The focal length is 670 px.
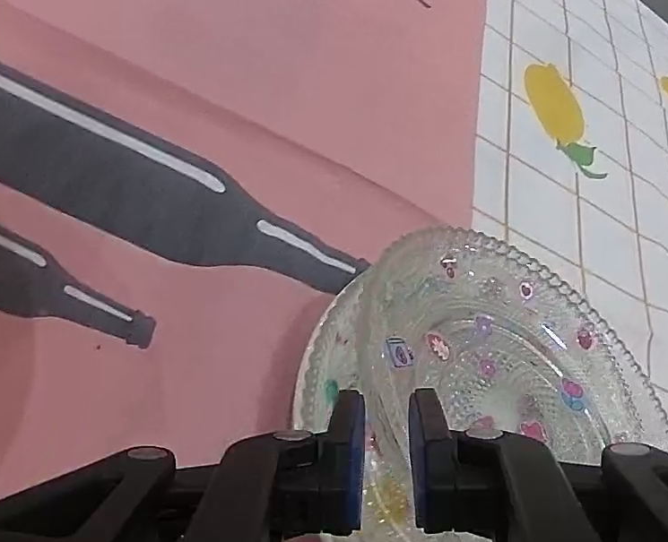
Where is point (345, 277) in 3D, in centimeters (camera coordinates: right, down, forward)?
(0.4, 0.2, 23.9)

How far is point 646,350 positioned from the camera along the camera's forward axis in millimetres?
307

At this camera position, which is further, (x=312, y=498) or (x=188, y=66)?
(x=188, y=66)

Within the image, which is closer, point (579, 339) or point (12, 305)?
point (12, 305)

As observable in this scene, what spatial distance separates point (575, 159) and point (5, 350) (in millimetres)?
298

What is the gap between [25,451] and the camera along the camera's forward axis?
0.16 m

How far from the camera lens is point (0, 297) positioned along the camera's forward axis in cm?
17.7

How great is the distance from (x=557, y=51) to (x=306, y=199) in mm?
240

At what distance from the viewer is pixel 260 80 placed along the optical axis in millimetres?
261

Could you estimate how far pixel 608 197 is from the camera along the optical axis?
0.35m

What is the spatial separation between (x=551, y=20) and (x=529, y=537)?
1.361 feet

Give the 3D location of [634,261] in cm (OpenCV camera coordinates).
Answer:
(16.1, -0.5, 33.5)

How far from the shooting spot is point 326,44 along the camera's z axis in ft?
0.95

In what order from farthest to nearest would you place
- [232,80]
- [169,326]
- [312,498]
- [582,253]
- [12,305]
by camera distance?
[582,253], [232,80], [169,326], [12,305], [312,498]

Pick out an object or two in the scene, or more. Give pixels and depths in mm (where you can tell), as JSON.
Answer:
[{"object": "white patterned plate", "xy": [384, 537]}, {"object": "clear glass plate", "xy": [509, 348]}, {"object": "pink bottle-print mat", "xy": [231, 33], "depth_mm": 265}]

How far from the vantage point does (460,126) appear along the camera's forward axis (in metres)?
0.31

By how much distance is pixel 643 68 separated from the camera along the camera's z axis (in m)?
0.46

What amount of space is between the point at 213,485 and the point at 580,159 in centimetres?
31.9
